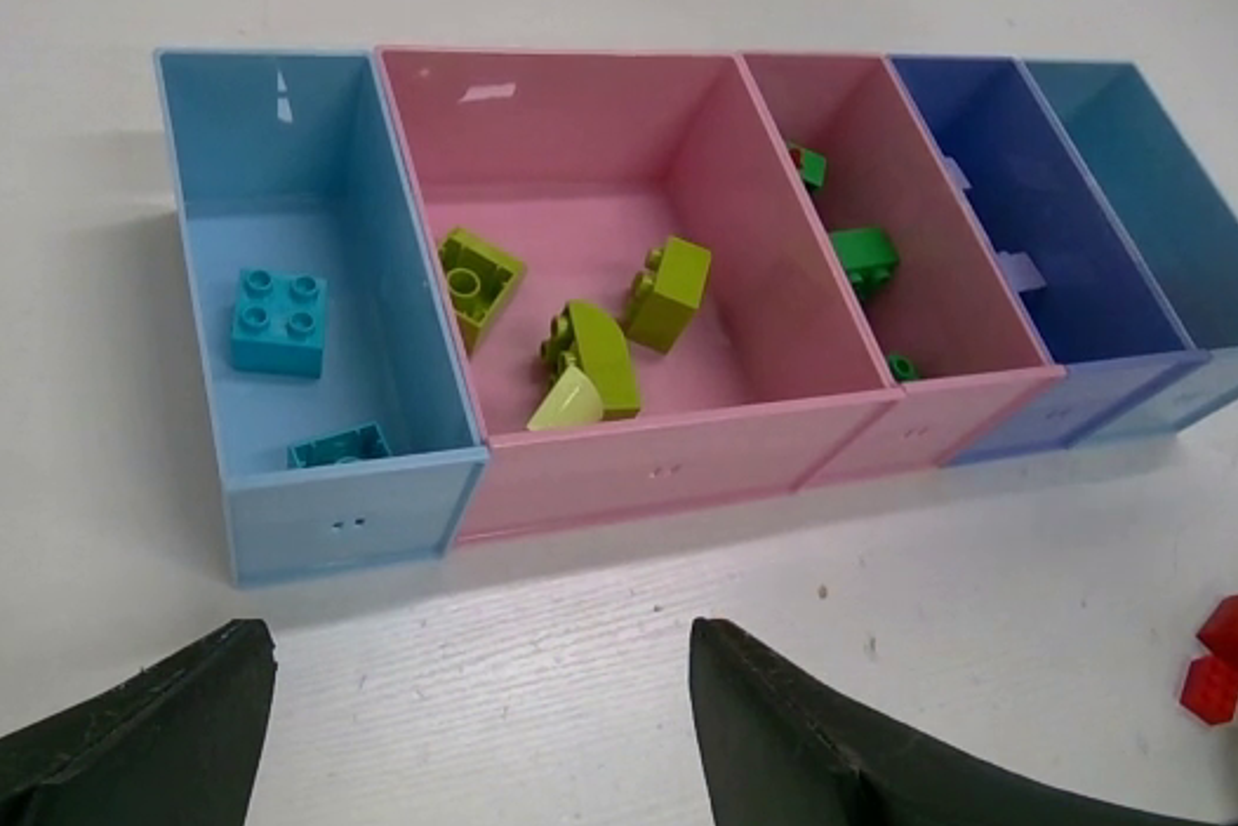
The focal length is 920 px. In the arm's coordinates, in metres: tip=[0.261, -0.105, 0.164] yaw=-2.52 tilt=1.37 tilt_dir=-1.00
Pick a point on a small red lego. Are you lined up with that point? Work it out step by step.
Small red lego: at (1213, 688)
Where the gripper would land, going straight down: (381, 817)
Gap right in the image ~ 0.338 m
Gap up in the image ~ 0.060 m
Image right, in the arm's axes = (cos(yaw), sin(yaw)) = (cos(-2.52), sin(-2.52)) = (-0.813, -0.582)
Image up, in the arm's axes = (-sin(yaw), cos(yaw)) = (0.582, -0.813)
Move = gap right * image right + gap up * image up = 0.338 * (-0.813, -0.582) + 0.060 * (0.582, -0.813) = (-0.240, -0.245) m
Goal = tip + move = (0.261, -0.105) + (-0.240, -0.245) = (0.021, -0.350) m
Distance to move = sqrt((-0.240)**2 + (-0.245)**2) = 0.343 m
Lined up (within 0.02 m)? 0.343 >= 0.02, so no
